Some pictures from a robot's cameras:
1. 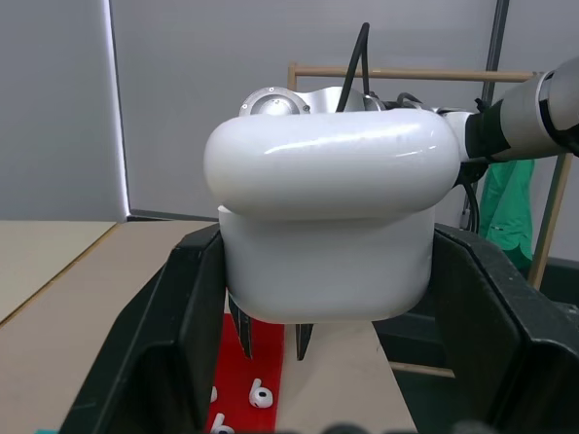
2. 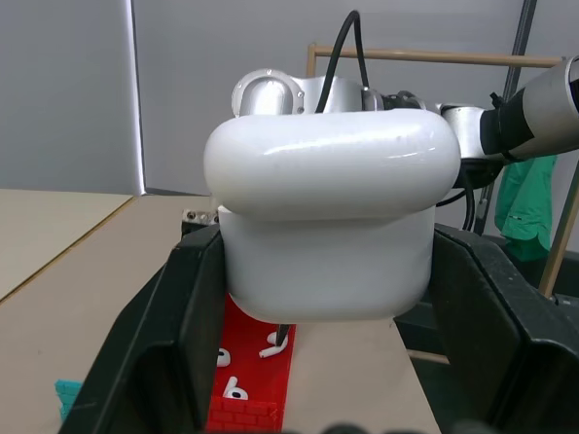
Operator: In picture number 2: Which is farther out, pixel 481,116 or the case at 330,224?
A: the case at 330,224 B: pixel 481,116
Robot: B: pixel 481,116
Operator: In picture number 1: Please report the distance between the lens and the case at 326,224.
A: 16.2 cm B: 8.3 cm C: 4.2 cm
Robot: B: 8.3 cm
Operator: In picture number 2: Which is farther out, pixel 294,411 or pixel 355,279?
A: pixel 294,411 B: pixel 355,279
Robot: A: pixel 294,411
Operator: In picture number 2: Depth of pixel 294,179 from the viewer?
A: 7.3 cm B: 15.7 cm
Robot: A: 7.3 cm
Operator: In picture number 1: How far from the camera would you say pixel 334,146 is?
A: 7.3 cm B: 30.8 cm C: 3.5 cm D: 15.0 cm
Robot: A: 7.3 cm
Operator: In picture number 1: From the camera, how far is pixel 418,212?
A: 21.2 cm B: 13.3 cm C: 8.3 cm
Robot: C: 8.3 cm
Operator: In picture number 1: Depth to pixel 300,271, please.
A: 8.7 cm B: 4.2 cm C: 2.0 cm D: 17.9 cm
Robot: A: 8.7 cm
